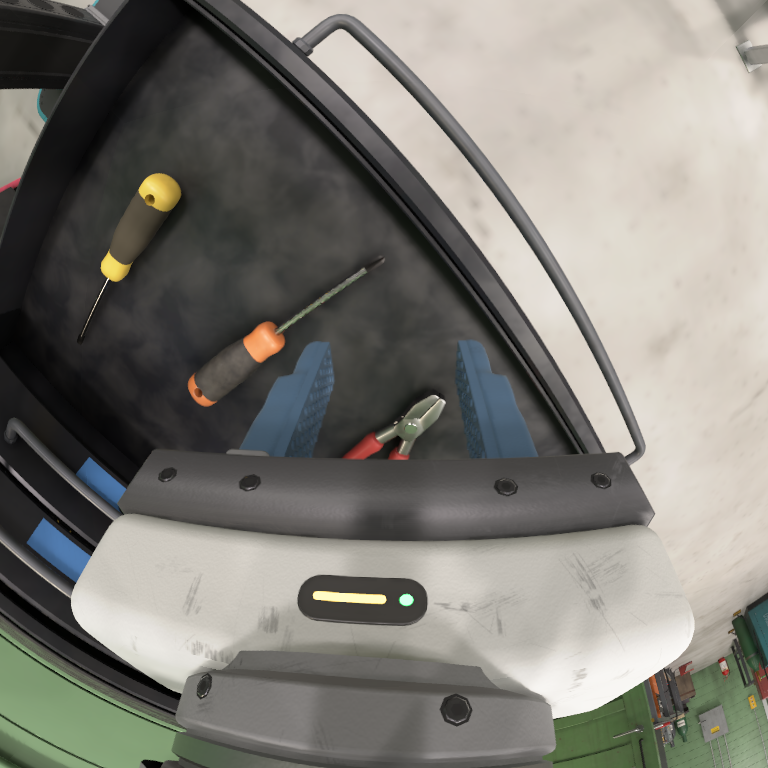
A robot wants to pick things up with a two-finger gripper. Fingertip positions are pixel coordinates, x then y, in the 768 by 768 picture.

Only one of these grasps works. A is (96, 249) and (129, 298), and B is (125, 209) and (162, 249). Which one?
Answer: B

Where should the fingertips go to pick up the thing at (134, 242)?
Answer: [[124, 204], [164, 252]]

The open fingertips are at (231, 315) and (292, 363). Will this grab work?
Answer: Yes

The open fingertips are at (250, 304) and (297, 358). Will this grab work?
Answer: Yes

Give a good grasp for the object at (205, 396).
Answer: [[262, 304], [299, 348]]

